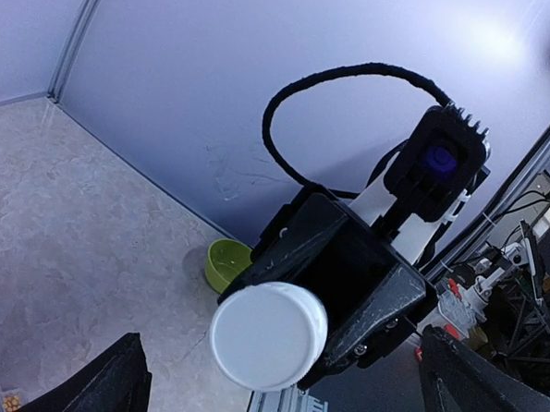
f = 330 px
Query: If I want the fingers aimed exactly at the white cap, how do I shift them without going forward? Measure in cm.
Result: left 0.4 cm, then up 2.3 cm
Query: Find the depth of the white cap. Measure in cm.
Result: about 7.6 cm
